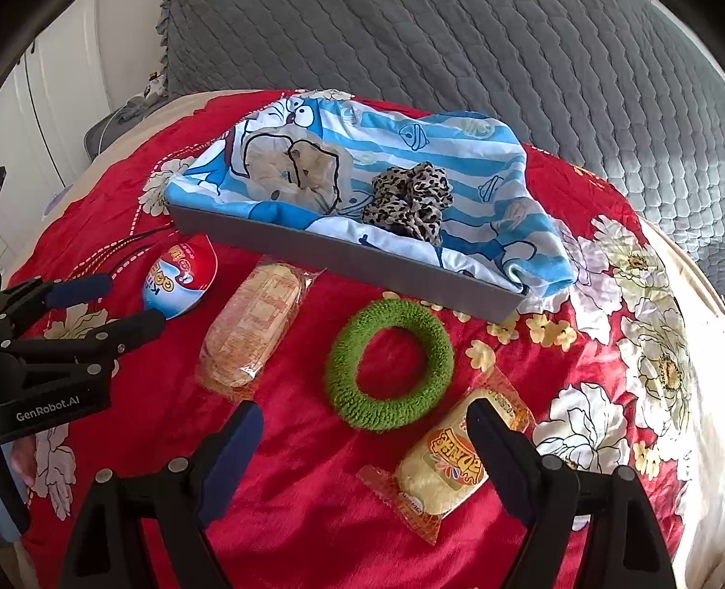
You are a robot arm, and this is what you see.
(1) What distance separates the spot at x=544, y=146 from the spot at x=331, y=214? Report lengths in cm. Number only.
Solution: 49.5
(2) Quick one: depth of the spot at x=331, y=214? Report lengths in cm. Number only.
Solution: 23.1
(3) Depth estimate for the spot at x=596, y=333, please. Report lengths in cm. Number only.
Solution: 18.2
